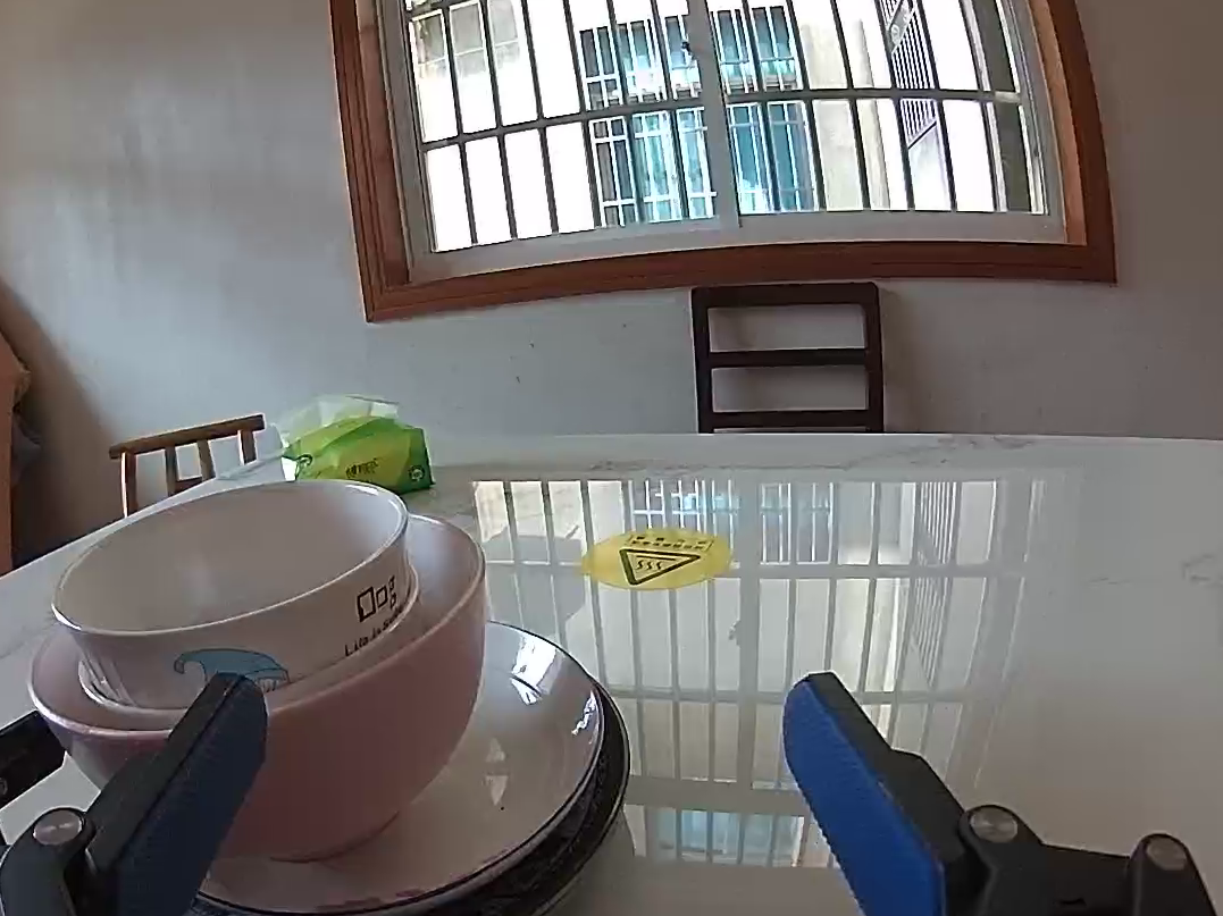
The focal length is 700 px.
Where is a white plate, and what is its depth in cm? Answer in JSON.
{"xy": [517, 762], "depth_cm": 21.2}
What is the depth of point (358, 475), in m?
0.618
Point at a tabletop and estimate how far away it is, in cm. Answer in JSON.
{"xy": [982, 625], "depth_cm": 29.4}
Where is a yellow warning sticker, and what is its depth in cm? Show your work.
Position in the image: (655, 557)
Edges: (580, 559), (731, 559)
Span in pixels = 731 − 580 = 151 px
True span ≈ 9.7 cm
Depth = focal length × true span / span in pixels = 700 × 9.7 / 151 = 45.0 cm
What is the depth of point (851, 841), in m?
0.082
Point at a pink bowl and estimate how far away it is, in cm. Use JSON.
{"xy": [346, 739], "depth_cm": 15.0}
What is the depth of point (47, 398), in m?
1.952
